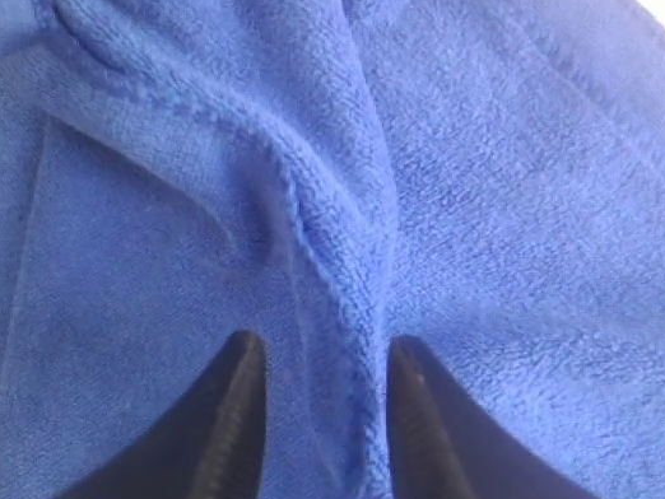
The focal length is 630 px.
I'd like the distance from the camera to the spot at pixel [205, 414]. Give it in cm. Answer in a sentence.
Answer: In this image, the depth of the spot at pixel [205, 414] is roughly 8.7 centimeters.
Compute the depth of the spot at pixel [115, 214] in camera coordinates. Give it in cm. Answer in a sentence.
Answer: From where the picture was taken, the spot at pixel [115, 214] is about 17.0 centimeters away.
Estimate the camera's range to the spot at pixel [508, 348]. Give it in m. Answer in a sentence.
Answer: From the viewpoint of this photo, the spot at pixel [508, 348] is 0.162 meters away.
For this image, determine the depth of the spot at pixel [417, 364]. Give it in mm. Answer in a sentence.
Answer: Seen from the camera, the spot at pixel [417, 364] lies at a depth of 103 millimeters.
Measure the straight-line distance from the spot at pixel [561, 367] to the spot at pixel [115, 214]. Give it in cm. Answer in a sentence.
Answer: Measured point to point, the spot at pixel [561, 367] and the spot at pixel [115, 214] are 12.3 centimeters apart.
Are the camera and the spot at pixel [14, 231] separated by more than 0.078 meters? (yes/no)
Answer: yes
